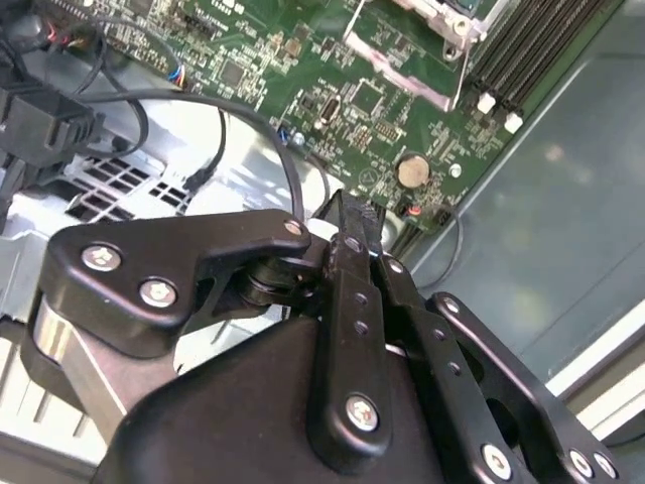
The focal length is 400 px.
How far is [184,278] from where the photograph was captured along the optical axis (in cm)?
7.8

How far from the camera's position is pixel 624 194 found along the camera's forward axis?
0.156 meters

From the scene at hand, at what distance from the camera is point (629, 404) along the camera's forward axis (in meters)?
0.340

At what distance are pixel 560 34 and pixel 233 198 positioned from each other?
0.660ft

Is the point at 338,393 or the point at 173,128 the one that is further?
the point at 173,128

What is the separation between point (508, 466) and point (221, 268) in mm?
70

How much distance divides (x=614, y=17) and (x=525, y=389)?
0.732 ft

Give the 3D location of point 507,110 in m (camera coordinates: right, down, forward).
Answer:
(0.105, -0.073, 0.224)

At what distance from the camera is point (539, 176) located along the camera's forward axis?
0.208 metres

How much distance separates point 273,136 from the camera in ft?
0.713

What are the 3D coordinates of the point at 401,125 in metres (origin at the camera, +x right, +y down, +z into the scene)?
(0.049, -0.069, 0.242)

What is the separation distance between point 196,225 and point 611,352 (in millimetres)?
133

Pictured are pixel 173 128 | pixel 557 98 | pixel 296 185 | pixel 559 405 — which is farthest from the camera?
pixel 173 128

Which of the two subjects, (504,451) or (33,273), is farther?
(33,273)

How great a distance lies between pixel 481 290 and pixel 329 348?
0.496ft

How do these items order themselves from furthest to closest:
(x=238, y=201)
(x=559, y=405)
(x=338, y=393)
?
(x=238, y=201) > (x=559, y=405) > (x=338, y=393)

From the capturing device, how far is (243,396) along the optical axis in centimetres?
6.6

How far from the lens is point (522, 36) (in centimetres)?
21.8

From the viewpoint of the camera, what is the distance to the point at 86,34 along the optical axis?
0.215 metres

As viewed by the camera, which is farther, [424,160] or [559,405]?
[424,160]

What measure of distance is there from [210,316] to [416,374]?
2.07 inches

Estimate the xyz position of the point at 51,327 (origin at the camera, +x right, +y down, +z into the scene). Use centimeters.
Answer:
(-4.9, 1.6, 7.2)

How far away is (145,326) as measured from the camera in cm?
6.7
